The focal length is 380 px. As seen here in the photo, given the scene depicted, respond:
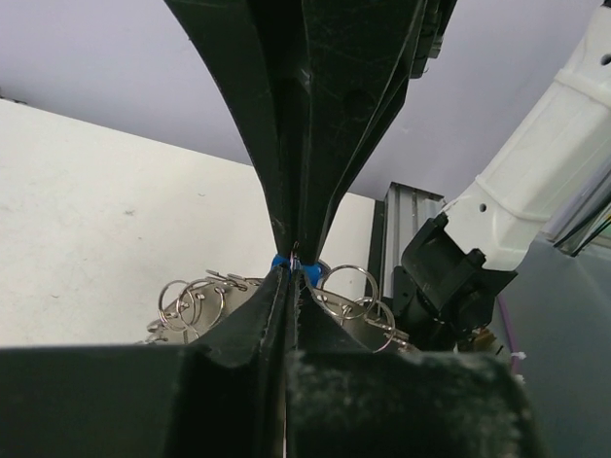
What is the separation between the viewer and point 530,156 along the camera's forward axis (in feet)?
0.92

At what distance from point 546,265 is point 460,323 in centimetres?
33.3

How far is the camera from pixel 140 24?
0.58m

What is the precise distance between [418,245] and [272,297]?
269 mm

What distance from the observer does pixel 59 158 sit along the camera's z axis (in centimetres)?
55.3

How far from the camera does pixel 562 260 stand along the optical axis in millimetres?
598

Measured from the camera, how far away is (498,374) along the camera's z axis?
32mm

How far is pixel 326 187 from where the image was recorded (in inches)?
4.72

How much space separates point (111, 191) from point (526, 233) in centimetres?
49.5

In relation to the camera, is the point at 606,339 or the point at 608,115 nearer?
the point at 608,115

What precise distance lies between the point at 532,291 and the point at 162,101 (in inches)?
25.59

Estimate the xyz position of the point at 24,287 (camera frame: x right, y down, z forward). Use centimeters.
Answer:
(-28.7, 6.0, 38.3)

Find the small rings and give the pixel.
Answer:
(347,284)

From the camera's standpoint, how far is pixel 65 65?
648 millimetres

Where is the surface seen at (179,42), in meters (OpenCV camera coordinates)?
(-0.194, -0.288, 0.585)

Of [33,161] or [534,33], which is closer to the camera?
[534,33]

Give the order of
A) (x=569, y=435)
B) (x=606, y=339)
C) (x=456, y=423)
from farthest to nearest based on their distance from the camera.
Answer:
1. (x=606, y=339)
2. (x=569, y=435)
3. (x=456, y=423)

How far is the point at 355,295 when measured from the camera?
463mm
